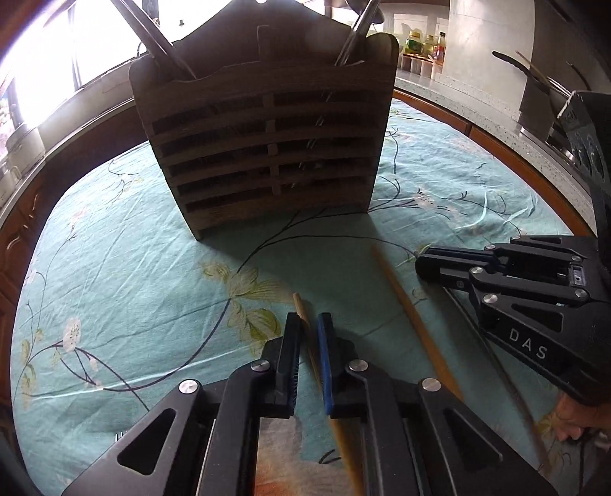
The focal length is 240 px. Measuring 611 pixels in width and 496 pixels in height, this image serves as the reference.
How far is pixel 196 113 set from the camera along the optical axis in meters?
0.113

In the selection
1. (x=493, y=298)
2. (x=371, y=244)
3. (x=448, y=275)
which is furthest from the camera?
(x=371, y=244)

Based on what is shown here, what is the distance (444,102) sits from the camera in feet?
1.404

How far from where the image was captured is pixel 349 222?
0.653ft

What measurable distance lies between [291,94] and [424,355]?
0.567 feet

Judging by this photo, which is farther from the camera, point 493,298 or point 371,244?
point 371,244

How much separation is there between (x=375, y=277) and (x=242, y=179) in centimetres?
11.5

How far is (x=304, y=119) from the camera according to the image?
0.133 meters

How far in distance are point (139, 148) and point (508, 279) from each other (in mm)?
532

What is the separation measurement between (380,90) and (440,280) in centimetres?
12.9

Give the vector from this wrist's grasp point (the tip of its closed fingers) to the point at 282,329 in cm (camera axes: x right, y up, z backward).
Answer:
(-1.4, -0.6, -1.4)

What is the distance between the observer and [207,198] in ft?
0.564

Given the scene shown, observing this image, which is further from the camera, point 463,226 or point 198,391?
point 463,226

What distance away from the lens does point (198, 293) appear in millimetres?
162

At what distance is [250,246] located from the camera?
0.186 meters

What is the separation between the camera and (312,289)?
161 mm

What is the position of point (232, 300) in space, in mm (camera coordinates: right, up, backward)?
(-50, -25, -158)

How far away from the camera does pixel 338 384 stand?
0.242ft

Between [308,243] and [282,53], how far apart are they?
0.134 m

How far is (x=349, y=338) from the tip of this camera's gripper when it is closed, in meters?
0.029

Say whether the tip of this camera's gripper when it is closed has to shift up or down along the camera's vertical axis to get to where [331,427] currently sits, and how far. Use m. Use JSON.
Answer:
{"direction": "down", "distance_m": 0.051}

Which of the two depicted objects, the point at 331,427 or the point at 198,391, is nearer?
the point at 198,391

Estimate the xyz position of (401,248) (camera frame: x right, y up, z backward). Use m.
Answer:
(0.074, 0.011, -0.180)

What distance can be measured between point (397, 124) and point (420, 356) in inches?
14.40

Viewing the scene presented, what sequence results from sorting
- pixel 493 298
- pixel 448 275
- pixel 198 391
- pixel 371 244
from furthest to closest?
pixel 371 244
pixel 448 275
pixel 493 298
pixel 198 391

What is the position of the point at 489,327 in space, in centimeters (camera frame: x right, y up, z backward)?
(9.1, -3.2, -9.3)

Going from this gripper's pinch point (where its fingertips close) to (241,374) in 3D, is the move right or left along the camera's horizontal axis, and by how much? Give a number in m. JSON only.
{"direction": "left", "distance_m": 0.022}
